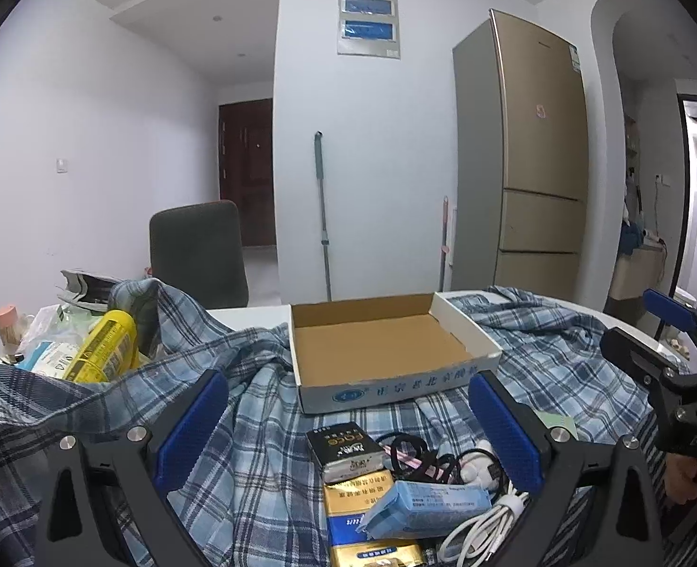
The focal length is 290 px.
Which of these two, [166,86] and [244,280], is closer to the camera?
[244,280]

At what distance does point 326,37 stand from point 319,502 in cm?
171.3

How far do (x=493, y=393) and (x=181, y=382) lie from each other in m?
0.248

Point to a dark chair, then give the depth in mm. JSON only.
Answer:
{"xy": [197, 252], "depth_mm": 945}

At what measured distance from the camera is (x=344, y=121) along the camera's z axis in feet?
4.210

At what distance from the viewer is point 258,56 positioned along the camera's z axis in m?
2.390

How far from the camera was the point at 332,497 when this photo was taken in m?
0.167

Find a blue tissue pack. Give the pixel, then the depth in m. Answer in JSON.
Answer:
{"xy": [424, 508], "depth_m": 0.118}

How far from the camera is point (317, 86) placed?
1.206 m

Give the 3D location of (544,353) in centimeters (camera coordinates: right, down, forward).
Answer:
(29.7, 10.4, 35.9)

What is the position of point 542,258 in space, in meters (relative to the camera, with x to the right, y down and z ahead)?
(0.844, -0.110, 1.057)

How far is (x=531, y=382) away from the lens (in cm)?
29.8

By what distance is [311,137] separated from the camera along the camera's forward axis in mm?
1298

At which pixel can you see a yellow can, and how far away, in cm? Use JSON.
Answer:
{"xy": [105, 346], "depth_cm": 18.6}

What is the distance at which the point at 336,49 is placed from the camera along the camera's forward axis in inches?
44.60

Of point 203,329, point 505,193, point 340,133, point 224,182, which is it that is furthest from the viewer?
point 224,182

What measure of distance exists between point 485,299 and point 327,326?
0.333 m

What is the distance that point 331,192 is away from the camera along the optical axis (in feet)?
4.597

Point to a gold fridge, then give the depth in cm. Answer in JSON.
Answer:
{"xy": [533, 157], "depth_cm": 90.7}

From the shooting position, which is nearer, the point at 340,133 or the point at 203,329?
the point at 203,329

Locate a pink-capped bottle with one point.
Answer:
(5, 322)

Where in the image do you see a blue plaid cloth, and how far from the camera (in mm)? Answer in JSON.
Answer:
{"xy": [254, 442], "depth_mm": 234}

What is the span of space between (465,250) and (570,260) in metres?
0.550
